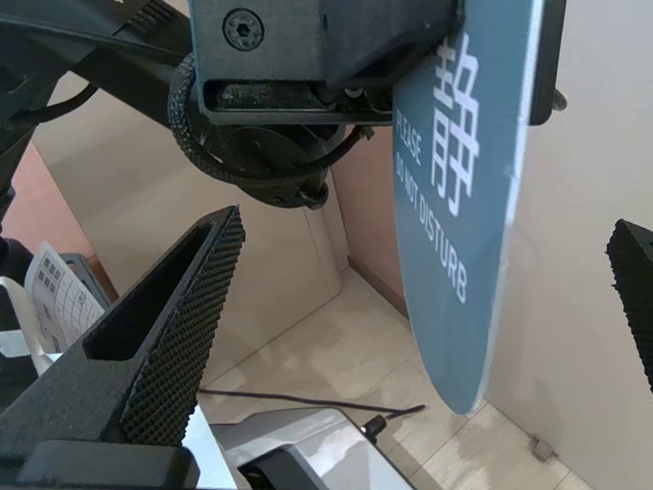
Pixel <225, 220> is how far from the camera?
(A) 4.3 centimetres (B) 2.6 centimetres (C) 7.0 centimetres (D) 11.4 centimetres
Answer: D
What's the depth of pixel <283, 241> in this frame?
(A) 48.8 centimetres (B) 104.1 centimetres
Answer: B
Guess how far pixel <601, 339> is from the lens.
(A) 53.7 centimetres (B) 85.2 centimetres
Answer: A
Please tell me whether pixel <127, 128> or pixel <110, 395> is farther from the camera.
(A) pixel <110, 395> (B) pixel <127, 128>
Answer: B
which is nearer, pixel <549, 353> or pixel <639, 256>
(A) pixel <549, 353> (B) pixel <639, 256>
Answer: B
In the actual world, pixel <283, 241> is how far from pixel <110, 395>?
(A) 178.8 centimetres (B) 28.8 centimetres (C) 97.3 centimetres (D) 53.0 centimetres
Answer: C
